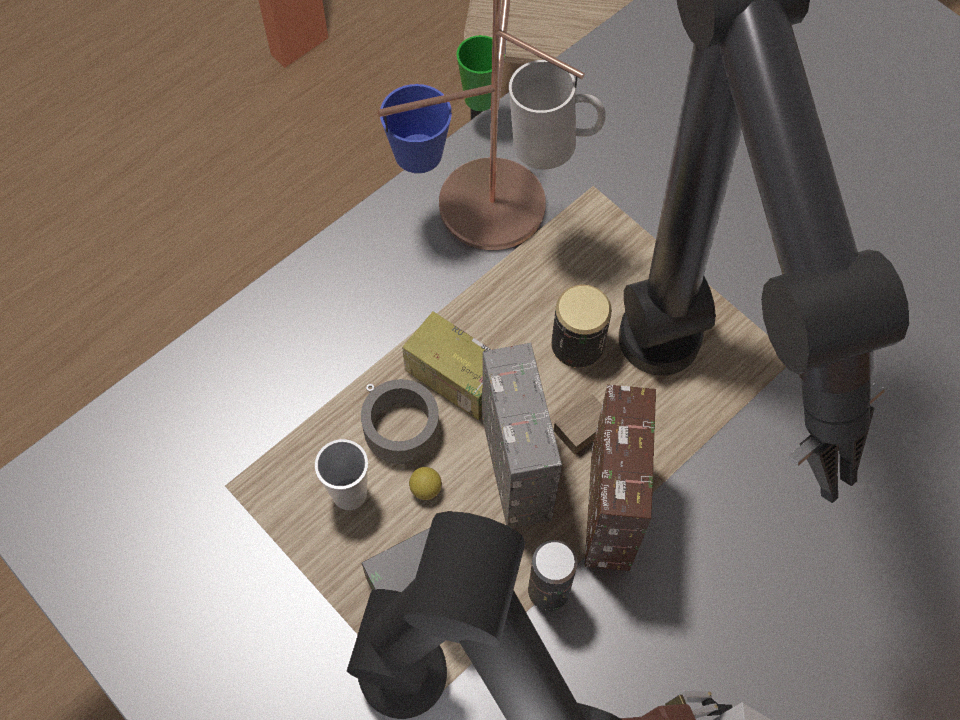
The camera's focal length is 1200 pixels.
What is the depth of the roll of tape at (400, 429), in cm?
160.0
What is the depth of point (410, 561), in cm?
146.4
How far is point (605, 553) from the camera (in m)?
1.476
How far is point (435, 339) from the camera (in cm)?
159.5
